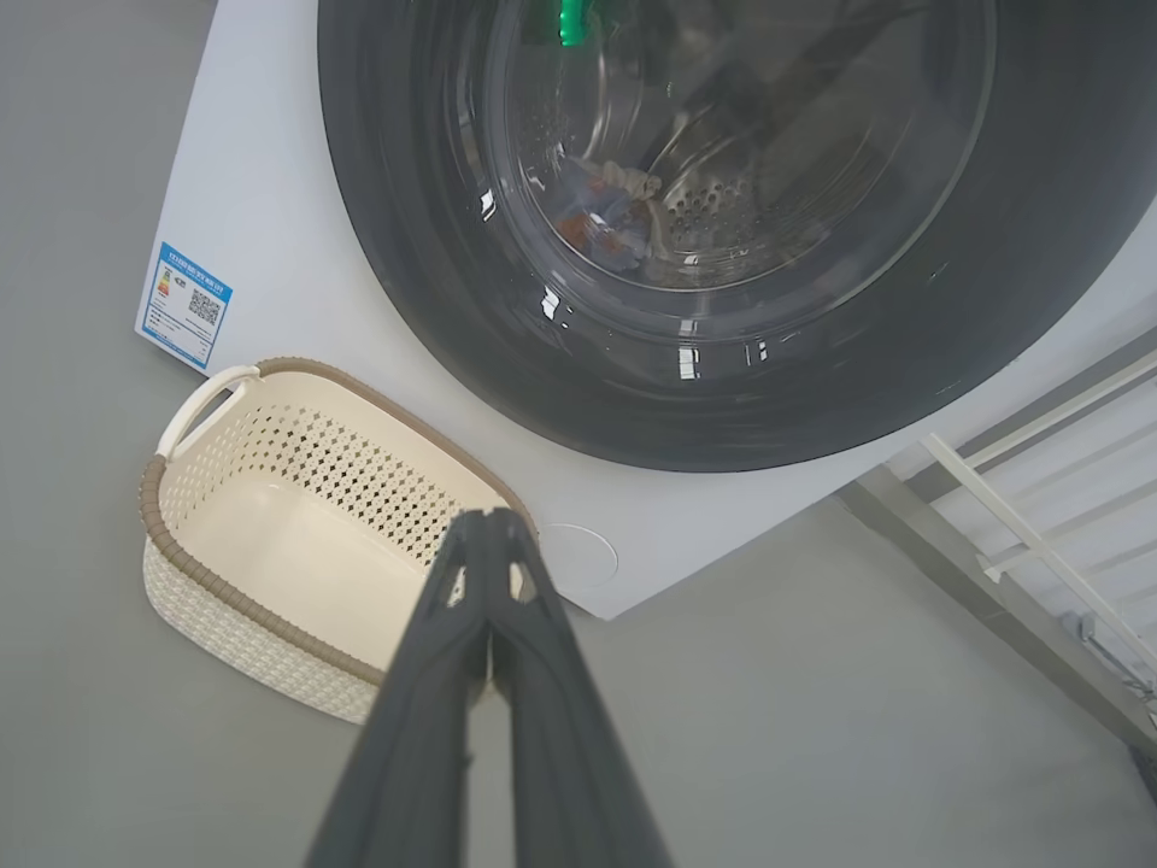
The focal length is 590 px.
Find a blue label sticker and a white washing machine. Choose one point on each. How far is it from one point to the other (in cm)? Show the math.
Blue label sticker: pixel (192, 297), depth ≈ 51.4 cm
White washing machine: pixel (689, 236), depth ≈ 43.9 cm
Gap in the image plane ≈ 41.4 cm
Depth gap = 51.4 - 43.9 = 7.5 cm
Total distance = sqrt(gap in the image plane^2 + depth gap^2) = sqrt(41.4^2 + 7.5^2) = 42.1 cm
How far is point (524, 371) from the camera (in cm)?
44.2
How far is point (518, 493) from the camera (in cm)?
57.6
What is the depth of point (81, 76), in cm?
72.3
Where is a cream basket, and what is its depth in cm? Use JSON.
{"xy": [304, 496], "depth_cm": 56.9}
